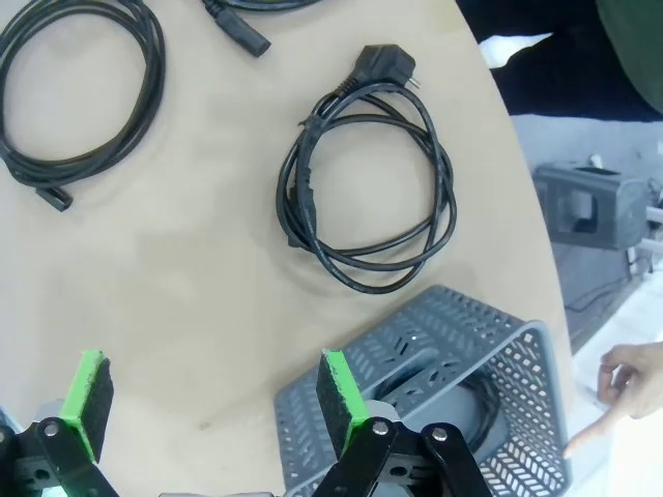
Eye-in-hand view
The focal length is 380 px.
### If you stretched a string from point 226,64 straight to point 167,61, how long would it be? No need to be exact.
65 millimetres

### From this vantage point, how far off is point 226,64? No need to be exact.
293 millimetres

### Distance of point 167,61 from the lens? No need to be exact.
301 millimetres

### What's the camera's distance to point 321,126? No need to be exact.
284 millimetres

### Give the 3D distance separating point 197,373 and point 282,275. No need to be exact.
142 millimetres

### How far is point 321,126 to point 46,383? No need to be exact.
411 millimetres

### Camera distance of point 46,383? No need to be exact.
339 millimetres

